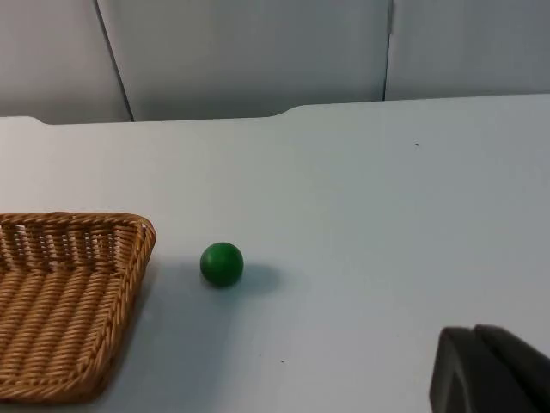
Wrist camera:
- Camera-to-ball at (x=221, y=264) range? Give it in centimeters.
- ~52.0 centimeters
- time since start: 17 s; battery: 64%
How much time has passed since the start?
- 17 seconds have passed since the start.
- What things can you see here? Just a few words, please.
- Wicker basket, green ball, white table, grey panels, dark gripper part
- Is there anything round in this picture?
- Yes, there is something round in the picture.
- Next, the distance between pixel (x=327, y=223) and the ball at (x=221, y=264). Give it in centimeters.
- ~14.6 centimeters
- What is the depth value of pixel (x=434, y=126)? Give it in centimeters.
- ~72.9 centimeters
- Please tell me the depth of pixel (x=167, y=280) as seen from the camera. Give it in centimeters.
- ~55.5 centimeters
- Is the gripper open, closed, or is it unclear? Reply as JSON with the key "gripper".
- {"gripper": "unclear"}
